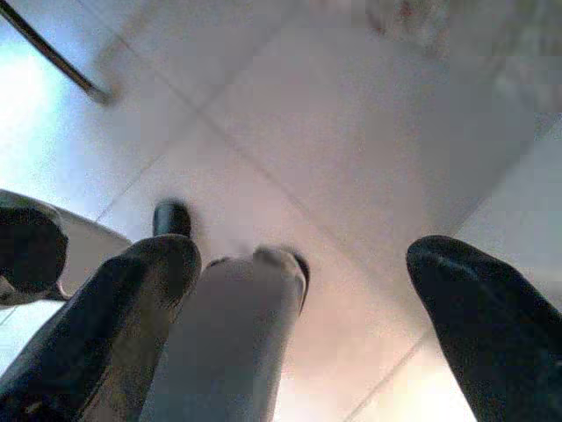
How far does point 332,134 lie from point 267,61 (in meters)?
0.18

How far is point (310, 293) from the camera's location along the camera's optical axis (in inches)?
25.61

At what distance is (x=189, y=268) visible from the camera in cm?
10.1

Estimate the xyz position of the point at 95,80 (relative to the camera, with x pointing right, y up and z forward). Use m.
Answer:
(-0.354, 0.239, 0.667)

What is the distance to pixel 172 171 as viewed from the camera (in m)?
0.66

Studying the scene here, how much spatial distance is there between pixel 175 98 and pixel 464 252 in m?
0.66

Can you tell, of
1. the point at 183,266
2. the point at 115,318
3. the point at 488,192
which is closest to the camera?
the point at 115,318

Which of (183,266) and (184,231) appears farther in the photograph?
(184,231)

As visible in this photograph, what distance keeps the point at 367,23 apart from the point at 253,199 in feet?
1.27

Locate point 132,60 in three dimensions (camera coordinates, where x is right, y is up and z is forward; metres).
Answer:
(-0.283, 0.276, 0.664)

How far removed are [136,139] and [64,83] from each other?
0.582ft

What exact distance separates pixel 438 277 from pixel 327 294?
583 mm

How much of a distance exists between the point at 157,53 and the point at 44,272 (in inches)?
19.63

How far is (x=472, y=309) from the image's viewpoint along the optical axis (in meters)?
0.07

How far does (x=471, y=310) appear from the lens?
0.07m

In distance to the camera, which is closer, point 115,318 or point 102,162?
point 115,318

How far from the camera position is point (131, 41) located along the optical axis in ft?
2.18

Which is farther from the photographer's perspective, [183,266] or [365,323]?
[365,323]

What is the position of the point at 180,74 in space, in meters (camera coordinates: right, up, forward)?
(-0.190, 0.247, 0.660)

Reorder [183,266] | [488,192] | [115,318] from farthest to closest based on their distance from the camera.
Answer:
[488,192] > [183,266] > [115,318]

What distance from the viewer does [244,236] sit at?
657 mm

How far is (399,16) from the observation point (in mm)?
648

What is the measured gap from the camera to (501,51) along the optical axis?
636 mm
